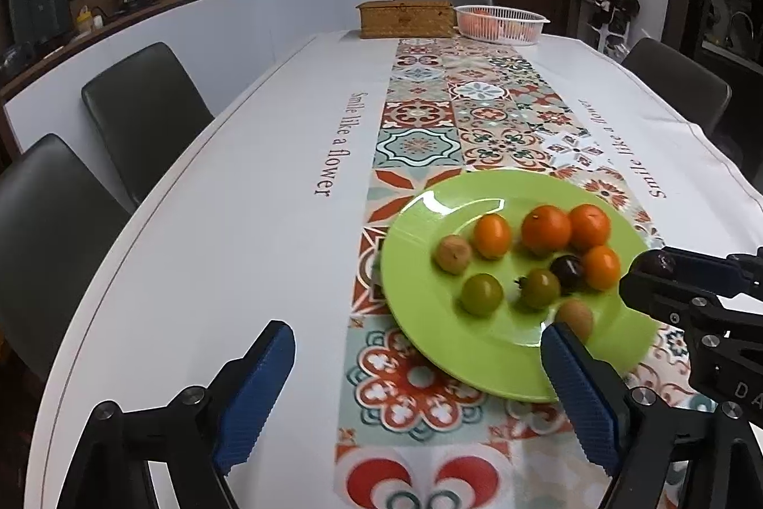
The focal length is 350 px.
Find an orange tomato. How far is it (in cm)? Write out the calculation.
Location: (492, 235)
Edges: (479, 219), (504, 253)
Size in pixels = √((504 − 479)² + (253 − 219)²) = 42 px
Real size ≈ 3.2 cm
Distance from the camera = focal length × real size ÷ size in pixels = 350 × 3.2 ÷ 42 = 26.7 cm
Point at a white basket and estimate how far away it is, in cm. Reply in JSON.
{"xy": [501, 25], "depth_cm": 74.6}
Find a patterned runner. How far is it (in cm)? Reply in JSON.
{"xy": [457, 481], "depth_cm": 15.3}
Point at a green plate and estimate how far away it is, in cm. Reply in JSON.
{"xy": [492, 353], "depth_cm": 19.7}
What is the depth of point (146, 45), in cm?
69.7
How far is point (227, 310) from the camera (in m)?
0.234
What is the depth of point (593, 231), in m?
0.245
